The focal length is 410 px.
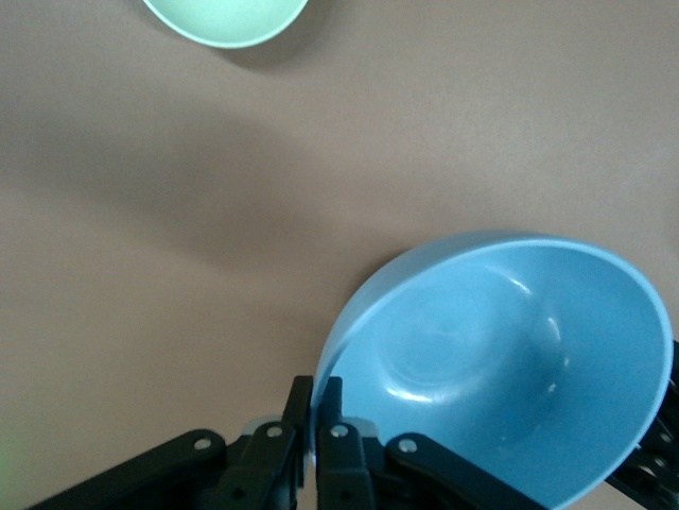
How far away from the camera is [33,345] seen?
1.381 ft

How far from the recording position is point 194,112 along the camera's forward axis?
0.354 metres

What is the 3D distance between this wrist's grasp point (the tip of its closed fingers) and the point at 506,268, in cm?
9.9

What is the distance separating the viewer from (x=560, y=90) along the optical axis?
379 millimetres

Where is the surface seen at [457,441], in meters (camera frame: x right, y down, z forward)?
(0.054, 0.086, 0.194)

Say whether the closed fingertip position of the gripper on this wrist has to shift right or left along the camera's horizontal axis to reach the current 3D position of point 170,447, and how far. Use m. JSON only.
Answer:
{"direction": "left", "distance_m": 0.035}

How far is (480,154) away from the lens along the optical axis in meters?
0.394

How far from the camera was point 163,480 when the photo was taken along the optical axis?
9.7 centimetres

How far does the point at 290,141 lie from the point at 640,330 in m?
0.303

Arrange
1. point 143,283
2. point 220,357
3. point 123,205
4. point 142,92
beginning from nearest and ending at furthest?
1. point 142,92
2. point 123,205
3. point 143,283
4. point 220,357

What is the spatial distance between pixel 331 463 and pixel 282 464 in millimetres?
12

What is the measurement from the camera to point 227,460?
0.366 feet

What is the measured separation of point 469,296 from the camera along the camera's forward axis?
0.601ft

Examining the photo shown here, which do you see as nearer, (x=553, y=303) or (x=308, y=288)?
(x=553, y=303)

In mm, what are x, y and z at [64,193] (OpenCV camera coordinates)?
(-252, -59, 368)

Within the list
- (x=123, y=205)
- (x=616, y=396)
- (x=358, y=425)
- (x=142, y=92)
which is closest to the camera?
(x=358, y=425)

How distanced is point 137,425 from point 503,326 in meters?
0.450

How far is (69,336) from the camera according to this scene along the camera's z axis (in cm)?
42.1

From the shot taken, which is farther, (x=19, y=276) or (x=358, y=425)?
(x=19, y=276)

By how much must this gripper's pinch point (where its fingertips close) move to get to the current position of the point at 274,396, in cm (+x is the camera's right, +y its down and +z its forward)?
(-6.9, 9.6, 31.1)

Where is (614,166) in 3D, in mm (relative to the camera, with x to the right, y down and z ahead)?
(275, -94, 412)

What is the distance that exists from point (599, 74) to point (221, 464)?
442mm

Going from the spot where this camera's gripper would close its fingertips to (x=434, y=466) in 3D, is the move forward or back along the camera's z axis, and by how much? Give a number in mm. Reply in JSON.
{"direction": "back", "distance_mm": 63}

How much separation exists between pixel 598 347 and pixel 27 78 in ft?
1.435

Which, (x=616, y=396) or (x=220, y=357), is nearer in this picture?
(x=616, y=396)

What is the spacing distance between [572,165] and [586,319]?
0.298 m

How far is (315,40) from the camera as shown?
342 millimetres
